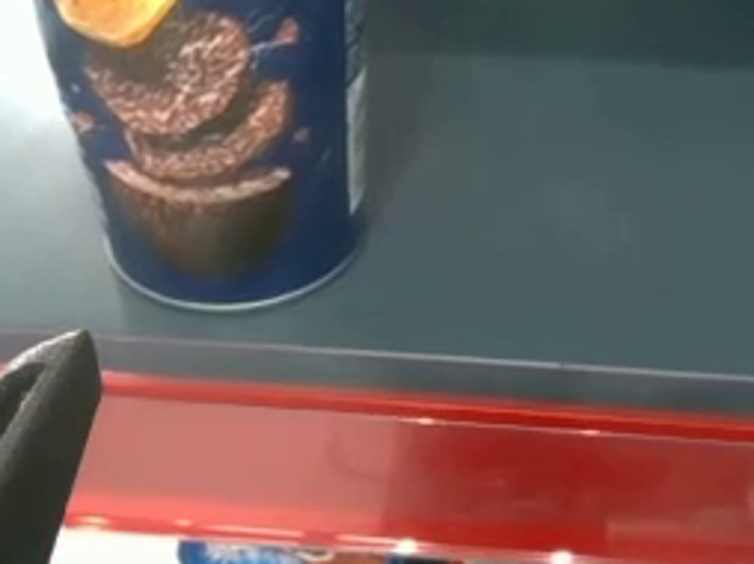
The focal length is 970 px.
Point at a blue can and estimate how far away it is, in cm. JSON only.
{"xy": [203, 22], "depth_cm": 17.6}
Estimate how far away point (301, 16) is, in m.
0.182
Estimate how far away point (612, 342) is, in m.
0.216
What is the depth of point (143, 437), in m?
0.221
